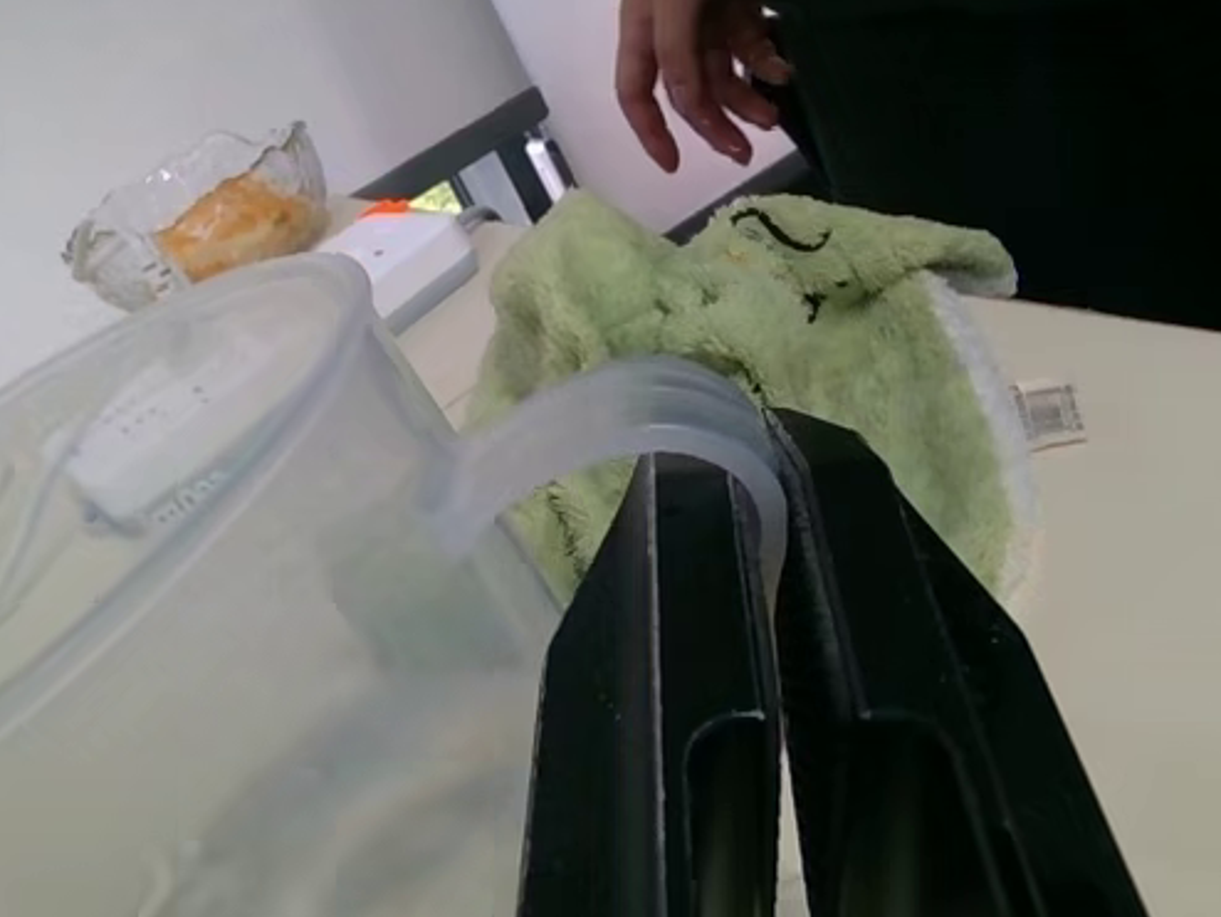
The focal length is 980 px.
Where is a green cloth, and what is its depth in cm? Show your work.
Pixel: (797, 295)
Endpoints: (505, 261), (980, 407)
Size in pixels = √((980 - 505)² + (407 - 261)²) = 497 px
True size ≈ 10.5 cm
Distance = focal length · true size / size in pixels = 980 · 10.5 / 497 = 20.7 cm
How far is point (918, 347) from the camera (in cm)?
21.2
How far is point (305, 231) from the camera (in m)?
0.53
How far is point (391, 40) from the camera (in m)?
0.84
